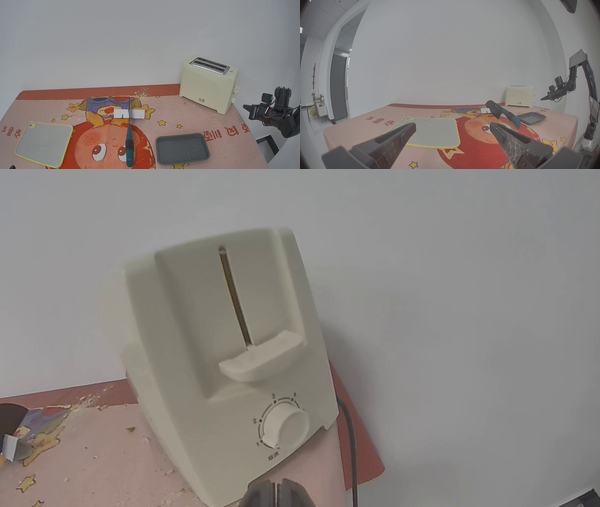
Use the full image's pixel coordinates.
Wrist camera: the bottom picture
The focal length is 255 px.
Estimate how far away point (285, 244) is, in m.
0.16
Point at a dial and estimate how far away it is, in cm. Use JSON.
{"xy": [284, 429], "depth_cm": 15.4}
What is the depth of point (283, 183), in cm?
27.9
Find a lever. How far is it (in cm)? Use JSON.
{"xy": [261, 354], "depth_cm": 14.3}
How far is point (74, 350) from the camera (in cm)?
42.9
